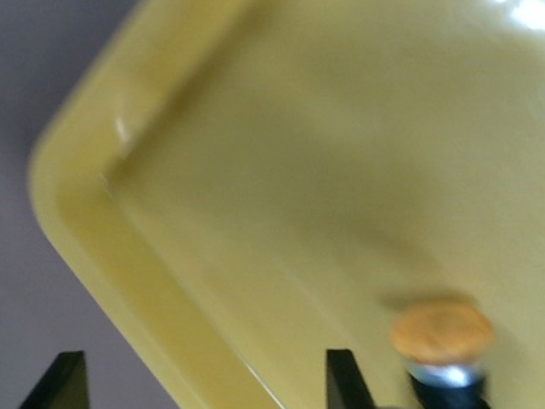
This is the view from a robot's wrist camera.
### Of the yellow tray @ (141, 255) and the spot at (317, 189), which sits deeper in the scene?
the yellow tray @ (141, 255)

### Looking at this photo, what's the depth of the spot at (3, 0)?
roughly 27.2 cm

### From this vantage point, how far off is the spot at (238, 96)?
roughly 23.7 cm

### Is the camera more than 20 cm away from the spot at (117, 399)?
yep

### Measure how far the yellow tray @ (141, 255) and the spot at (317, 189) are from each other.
roughly 9.8 cm

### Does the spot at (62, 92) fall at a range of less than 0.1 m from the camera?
nope

